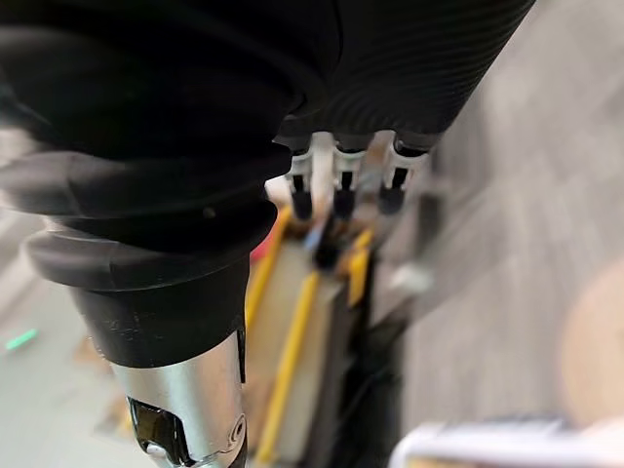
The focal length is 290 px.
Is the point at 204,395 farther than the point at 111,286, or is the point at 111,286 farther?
the point at 204,395

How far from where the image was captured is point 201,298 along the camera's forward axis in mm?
73

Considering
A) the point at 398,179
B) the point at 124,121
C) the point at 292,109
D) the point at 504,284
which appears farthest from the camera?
the point at 504,284

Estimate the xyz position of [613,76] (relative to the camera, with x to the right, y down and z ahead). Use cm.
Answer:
(86.8, -47.6, 79.6)

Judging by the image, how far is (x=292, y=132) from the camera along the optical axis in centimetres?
9.6

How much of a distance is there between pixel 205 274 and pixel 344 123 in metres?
0.058

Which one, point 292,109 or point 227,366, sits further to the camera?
point 227,366

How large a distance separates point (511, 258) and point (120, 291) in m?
1.022

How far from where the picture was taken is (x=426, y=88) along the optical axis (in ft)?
0.250

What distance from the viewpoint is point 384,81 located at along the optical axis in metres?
0.071

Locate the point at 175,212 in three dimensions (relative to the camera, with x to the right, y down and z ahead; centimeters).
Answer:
(-2.5, -0.7, 5.7)

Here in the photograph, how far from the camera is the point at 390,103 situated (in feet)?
0.260

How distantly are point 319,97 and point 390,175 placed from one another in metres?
0.095

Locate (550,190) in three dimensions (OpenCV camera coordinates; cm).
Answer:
(70.0, -15.7, 83.6)

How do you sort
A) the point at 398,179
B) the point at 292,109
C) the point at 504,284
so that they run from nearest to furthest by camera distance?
1. the point at 292,109
2. the point at 398,179
3. the point at 504,284

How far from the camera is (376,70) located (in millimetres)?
67

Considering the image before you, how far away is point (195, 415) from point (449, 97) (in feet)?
0.391

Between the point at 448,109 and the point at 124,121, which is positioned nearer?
the point at 124,121

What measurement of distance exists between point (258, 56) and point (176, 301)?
5.4cm

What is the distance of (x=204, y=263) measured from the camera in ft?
0.206

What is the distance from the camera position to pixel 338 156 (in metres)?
0.148

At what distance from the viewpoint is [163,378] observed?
81 millimetres

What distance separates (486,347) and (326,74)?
982mm
